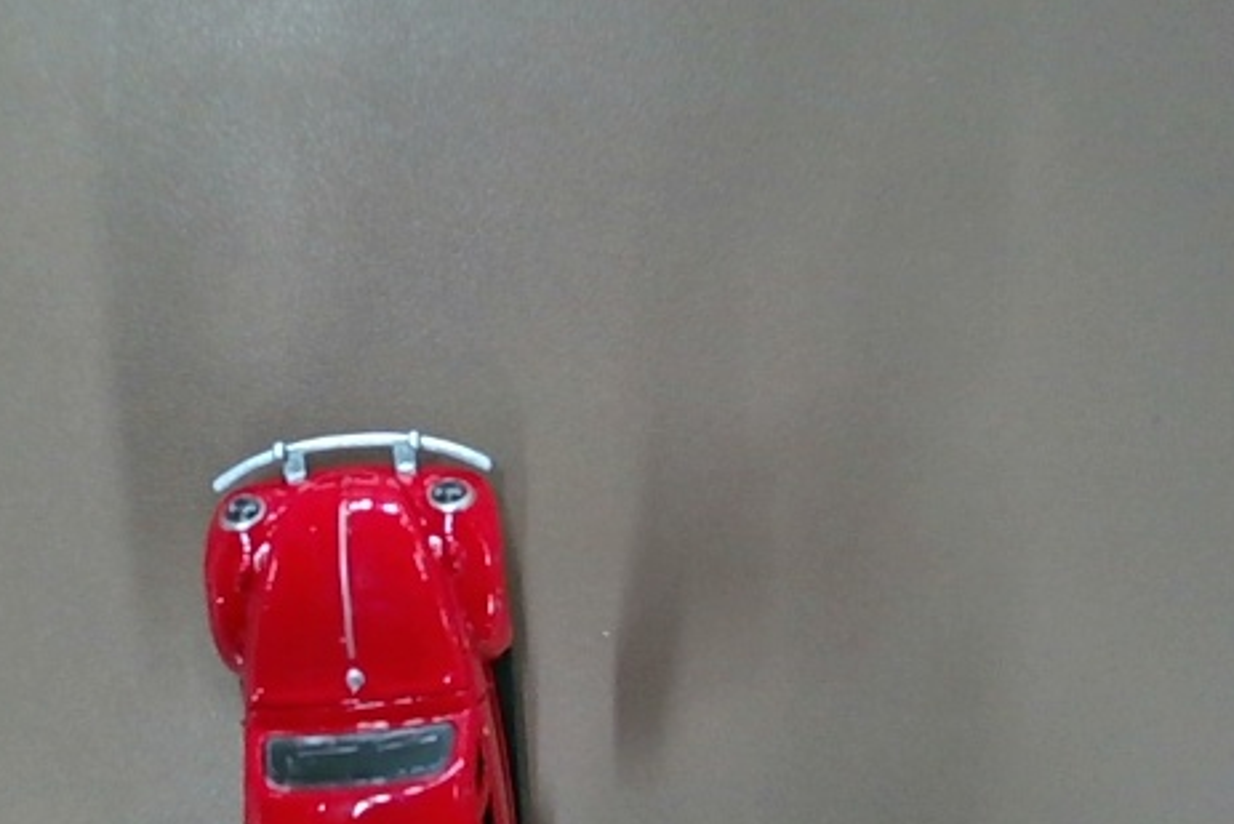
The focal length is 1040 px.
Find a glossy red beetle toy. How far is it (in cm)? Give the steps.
Position in the image: (358, 601)
Opposite edges: (245, 792), (510, 765)
Apparent span = √((510 - 245)² + (792 - 765)²) = 266 px
Real span ≈ 3.9 cm
Depth = focal length × real span / apparent span = 1040 × 3.9 / 266 = 15.2 cm
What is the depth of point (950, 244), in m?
0.165
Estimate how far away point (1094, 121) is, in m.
0.162
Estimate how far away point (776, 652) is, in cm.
17.4
